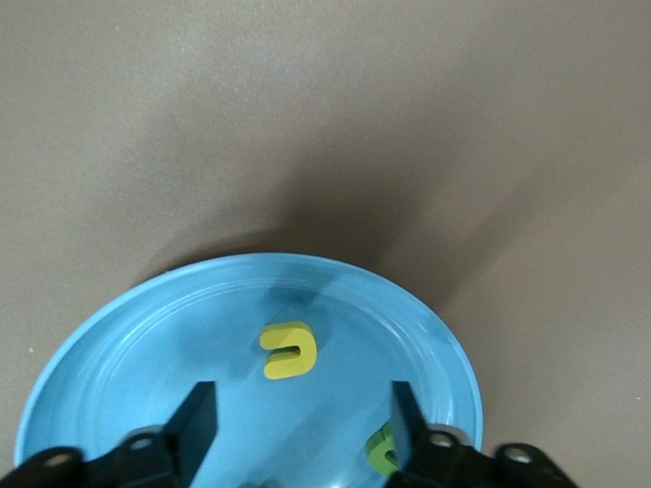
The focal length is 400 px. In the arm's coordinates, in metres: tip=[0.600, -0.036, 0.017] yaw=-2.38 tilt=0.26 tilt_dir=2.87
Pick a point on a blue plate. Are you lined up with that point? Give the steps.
Blue plate: at (122, 346)
Going straight down, the gripper lands at: (300, 372)
Offset right in the picture ≈ -0.073 m
Offset up in the picture ≈ 0.023 m
Picture right, in the arm's axes = (cos(yaw), sin(yaw)) = (cos(-2.38), sin(-2.38)) = (-0.724, -0.690)
Picture up, in the arm's axes = (-sin(yaw), cos(yaw)) = (0.690, -0.724)
Move = offset right × picture right + offset up × picture up = -0.073 × (-0.724, -0.690) + 0.023 × (0.690, -0.724) = (0.069, 0.034) m
Goal = tip + move = (0.600, -0.036) + (0.069, 0.034) = (0.669, -0.002) m
Distance to move = √(0.069² + 0.034²) = 0.077 m
Lined up (within 0.02 m)? 0.077 ≥ 0.02, so no
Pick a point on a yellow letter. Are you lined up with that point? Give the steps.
Yellow letter: at (289, 349)
Going straight down, the gripper lands at: (300, 372)
Offset right in the picture ≈ -0.005 m
Offset up in the picture ≈ 0.013 m
Picture right, in the arm's axes = (cos(yaw), sin(yaw)) = (cos(-2.38), sin(-2.38)) = (-0.724, -0.690)
Picture up, in the arm's axes = (-sin(yaw), cos(yaw)) = (0.690, -0.724)
Move = offset right × picture right + offset up × picture up = -0.005 × (-0.724, -0.690) + 0.013 × (0.690, -0.724) = (0.013, -0.006) m
Goal = tip + move = (0.600, -0.036) + (0.013, -0.006) = (0.613, -0.042) m
Distance to move = √(0.013² + (-0.006)²) = 0.014 m
Lined up (within 0.02 m)? 0.014 < 0.02, so yes
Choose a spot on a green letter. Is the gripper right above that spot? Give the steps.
Green letter: at (381, 448)
Going straight down, the gripper lands at: (300, 372)
Offset right in the picture ≈ 0.037 m
Offset up in the picture ≈ -0.045 m
Picture right, in the arm's axes = (cos(yaw), sin(yaw)) = (cos(-2.38), sin(-2.38)) = (-0.724, -0.690)
Picture up, in the arm's axes = (-sin(yaw), cos(yaw)) = (0.690, -0.724)
Move = offset right × picture right + offset up × picture up = 0.037 × (-0.724, -0.690) + (-0.045) × (0.690, -0.724) = (-0.058, 0.007) m
Goal = tip + move = (0.600, -0.036) + (-0.058, 0.007) = (0.542, -0.029) m
Distance to move = √((-0.058)² + 0.007²) = 0.058 m
Lined up (within 0.02 m)? 0.058 ≥ 0.02, so no
